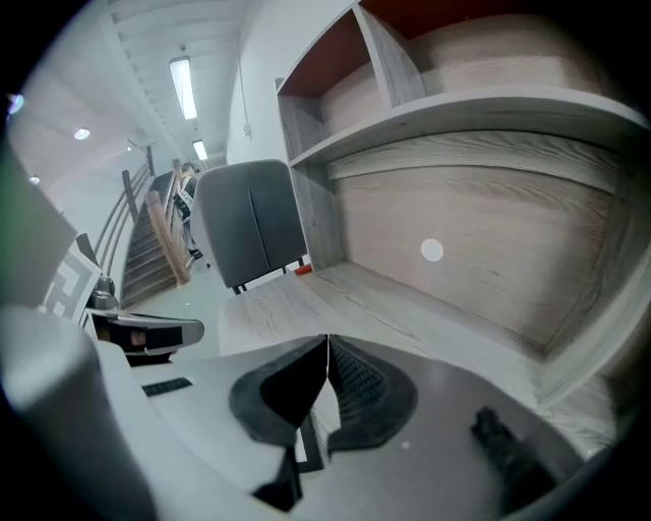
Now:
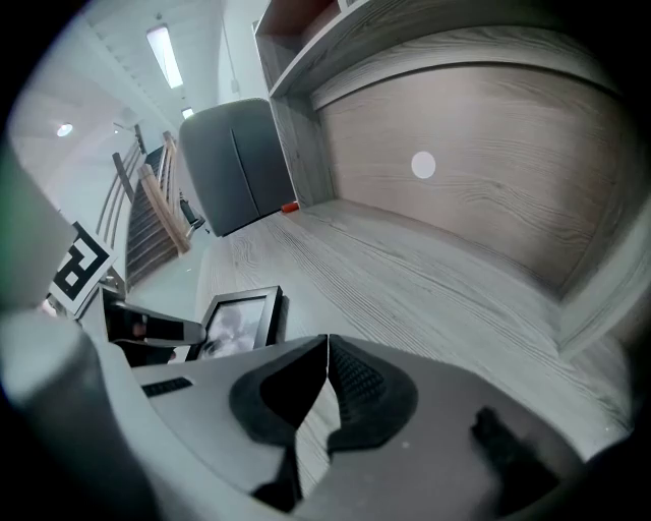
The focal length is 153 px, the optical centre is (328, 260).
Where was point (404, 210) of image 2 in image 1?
[411, 282]
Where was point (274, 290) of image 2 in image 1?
hidden
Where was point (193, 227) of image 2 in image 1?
[193, 257]
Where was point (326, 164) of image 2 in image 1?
[337, 229]
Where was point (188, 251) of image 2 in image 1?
[187, 283]
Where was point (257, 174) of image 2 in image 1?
[271, 233]
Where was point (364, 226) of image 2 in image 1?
[377, 300]
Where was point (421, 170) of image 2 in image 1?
[429, 254]
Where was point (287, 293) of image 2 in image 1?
hidden
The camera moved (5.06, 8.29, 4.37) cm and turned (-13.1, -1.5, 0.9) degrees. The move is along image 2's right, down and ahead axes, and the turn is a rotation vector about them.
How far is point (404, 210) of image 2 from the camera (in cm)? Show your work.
Match in image 1: (411, 282)
Lens distortion: too large to triangulate
Depth ≈ 31.3 cm
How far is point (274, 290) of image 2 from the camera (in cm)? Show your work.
Match in image 1: hidden, so can't triangulate
Depth ≈ 19.7 cm
